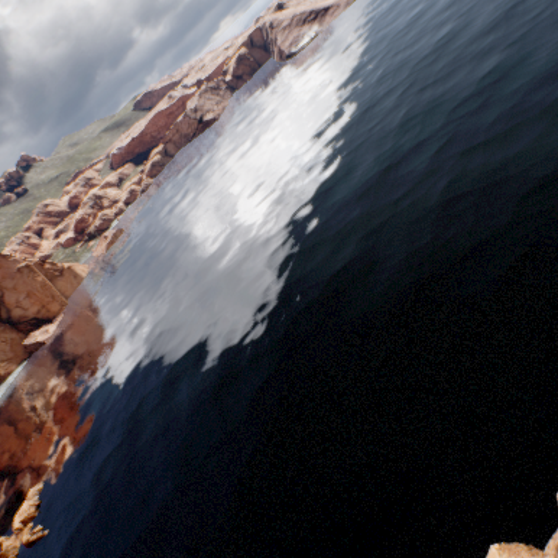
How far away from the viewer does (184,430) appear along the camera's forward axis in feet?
133

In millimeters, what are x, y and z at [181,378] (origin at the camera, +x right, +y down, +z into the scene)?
(-10327, 10397, 47299)

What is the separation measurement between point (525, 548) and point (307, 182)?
49.6 m

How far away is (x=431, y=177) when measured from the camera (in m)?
44.2

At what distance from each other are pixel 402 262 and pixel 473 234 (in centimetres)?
554

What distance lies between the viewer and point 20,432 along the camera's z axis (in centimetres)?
6556

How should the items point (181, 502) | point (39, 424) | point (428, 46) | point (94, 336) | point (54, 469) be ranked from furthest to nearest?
1. point (94, 336)
2. point (428, 46)
3. point (39, 424)
4. point (54, 469)
5. point (181, 502)

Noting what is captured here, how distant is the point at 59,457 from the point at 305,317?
35.0m

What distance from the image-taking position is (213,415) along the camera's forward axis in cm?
3939

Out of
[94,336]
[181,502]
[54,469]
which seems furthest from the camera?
[94,336]

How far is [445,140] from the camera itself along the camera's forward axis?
1857 inches

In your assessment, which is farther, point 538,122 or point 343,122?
point 343,122

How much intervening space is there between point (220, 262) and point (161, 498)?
32909 mm

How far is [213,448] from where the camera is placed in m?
36.3

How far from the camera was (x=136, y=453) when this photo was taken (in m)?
42.7

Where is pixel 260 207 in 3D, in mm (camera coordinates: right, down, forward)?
(-2858, -10149, 66845)

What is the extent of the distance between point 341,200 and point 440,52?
28.2 metres

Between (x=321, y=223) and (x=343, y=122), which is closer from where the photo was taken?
(x=321, y=223)

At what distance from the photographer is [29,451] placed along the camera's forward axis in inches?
2314

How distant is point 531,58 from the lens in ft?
157

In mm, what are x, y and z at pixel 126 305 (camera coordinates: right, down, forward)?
(-25496, 4536, 74982)

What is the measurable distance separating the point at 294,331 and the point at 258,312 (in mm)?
7079

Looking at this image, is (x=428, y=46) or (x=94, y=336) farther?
(x=94, y=336)
